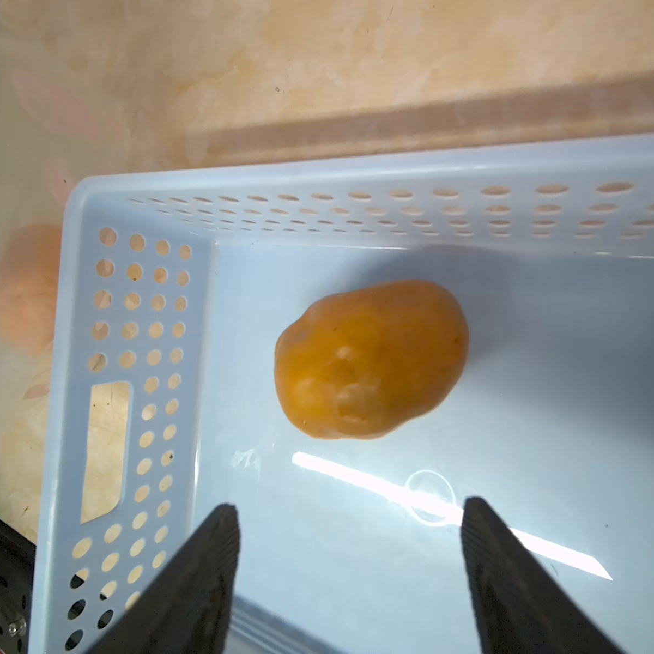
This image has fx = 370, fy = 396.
Operator: Which way must you shift to be aligned with the basket at pixel (605, 250): left or right? Tell me briefly.
Robot: From what I can see, right.
Operator: After a 1 in push forward along its pointing axis, is the end effector still shy of the basket at pixel (605, 250)? Answer yes or no.
Robot: yes
Operator: What's the approach distance from the fingertips to the small wrinkled orange-brown potato at pixel (372, 352), in inches? Tell me briefly.
Robot: Something like 2 in.
